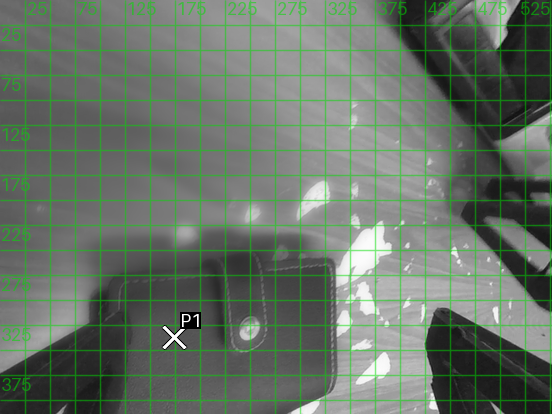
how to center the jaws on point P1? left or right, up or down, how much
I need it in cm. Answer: 3.8 cm left and 2.4 cm down.
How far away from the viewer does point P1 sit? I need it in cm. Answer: Around 12.4 cm.
